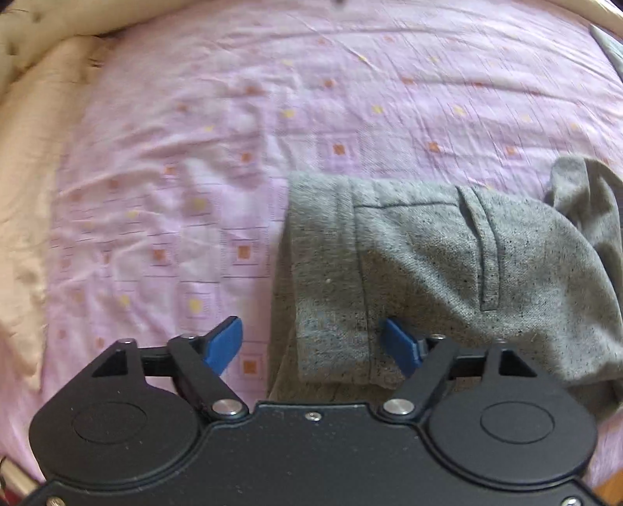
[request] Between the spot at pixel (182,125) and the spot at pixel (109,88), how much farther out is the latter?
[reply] About 5.4cm.
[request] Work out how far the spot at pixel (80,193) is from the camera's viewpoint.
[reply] About 24.7cm.
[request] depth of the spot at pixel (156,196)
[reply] About 22.3cm.
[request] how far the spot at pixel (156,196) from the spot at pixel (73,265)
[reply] About 12.7cm.
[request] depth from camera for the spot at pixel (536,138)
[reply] About 19.4cm.
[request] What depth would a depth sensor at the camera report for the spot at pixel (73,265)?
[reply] About 22.5cm.
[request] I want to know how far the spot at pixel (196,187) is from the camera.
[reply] About 21.8cm.
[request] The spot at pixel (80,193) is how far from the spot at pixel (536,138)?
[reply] About 47.5cm.
